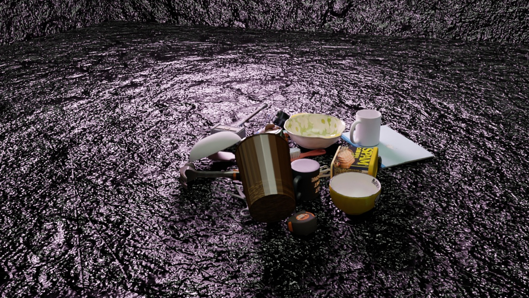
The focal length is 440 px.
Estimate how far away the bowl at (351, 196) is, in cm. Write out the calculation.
Opposite edges: (329, 193), (380, 193)
Physical span across the view: about 11.7 cm
Span in the image = 380 - 329 = 51 px
Distance from the camera = focal length * physical span / span in the image = 440 * 11.7 / 51 = 100.9 cm
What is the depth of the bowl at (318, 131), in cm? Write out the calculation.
Opposite edges: (283, 125), (344, 130)
Physical span across the view: about 18.6 cm
Span in the image = sqrt((344 - 283)^2 + (130 - 125)^2) = 61 px
Distance from the camera = focal length * physical span / span in the image = 440 * 18.6 / 61 = 134.2 cm
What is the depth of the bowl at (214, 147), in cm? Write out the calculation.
Opposite edges: (189, 159), (239, 137)
Physical span across the view: about 15.1 cm
Span in the image = sqrt((239 - 189)^2 + (159 - 137)^2) = 55 px
Distance from the camera = focal length * physical span / span in the image = 440 * 15.1 / 55 = 120.8 cm
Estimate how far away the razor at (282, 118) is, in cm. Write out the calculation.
Opposite edges: (283, 110), (274, 124)
Physical span across the view: about 5.5 cm
Span in the image = sqrt((283 - 274)^2 + (124 - 110)^2) = 17 px
Distance from the camera = focal length * physical span / span in the image = 440 * 5.5 / 17 = 142.4 cm
